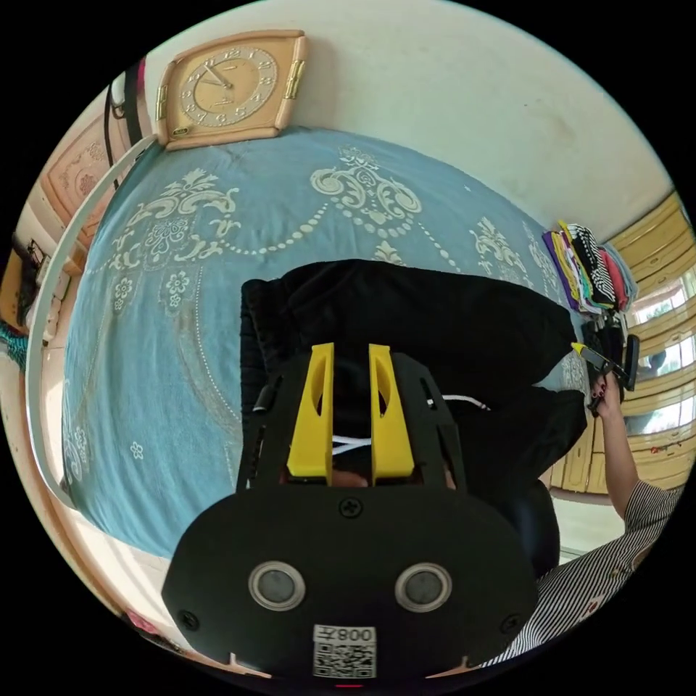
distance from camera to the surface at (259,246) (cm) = 23
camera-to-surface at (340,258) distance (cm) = 25
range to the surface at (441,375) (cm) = 24
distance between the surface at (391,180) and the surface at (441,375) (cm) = 39
